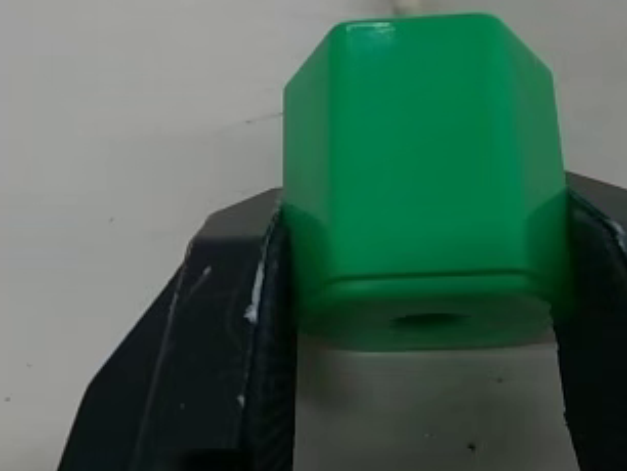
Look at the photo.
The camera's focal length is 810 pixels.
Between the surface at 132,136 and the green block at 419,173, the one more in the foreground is the green block at 419,173.
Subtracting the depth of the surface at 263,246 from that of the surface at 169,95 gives 0.029 m.
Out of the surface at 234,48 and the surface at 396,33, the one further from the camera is the surface at 234,48.
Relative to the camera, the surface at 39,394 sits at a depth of 0.098 m.
